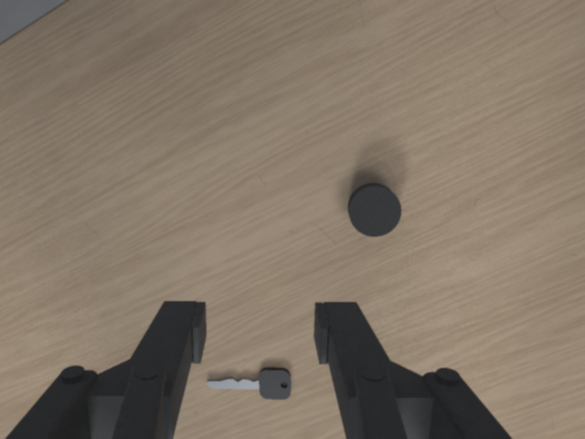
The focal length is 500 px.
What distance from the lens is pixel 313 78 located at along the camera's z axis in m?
0.254

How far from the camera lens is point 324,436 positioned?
292mm

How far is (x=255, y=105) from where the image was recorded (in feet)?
0.848

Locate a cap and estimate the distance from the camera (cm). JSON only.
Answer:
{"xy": [374, 209], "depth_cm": 25.2}

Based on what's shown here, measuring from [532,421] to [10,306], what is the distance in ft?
0.997

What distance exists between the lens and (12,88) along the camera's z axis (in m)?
0.265

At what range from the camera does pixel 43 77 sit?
26.2 cm

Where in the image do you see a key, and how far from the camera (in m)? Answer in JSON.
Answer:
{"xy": [263, 383], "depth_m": 0.285}

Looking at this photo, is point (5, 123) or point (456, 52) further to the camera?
point (5, 123)

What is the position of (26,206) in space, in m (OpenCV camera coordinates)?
(-0.152, -0.008, 0.277)

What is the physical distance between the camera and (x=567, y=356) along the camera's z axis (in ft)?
0.898

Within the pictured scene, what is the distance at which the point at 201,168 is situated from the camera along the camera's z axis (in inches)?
10.50

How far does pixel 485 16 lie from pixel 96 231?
0.752ft

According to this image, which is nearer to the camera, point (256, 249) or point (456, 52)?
point (456, 52)

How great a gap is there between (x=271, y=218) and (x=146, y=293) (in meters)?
0.085

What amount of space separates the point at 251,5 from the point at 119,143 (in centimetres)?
10.0

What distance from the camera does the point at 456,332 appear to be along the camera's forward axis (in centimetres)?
27.5

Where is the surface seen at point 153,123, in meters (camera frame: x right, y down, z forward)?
(-0.075, -0.051, 0.264)
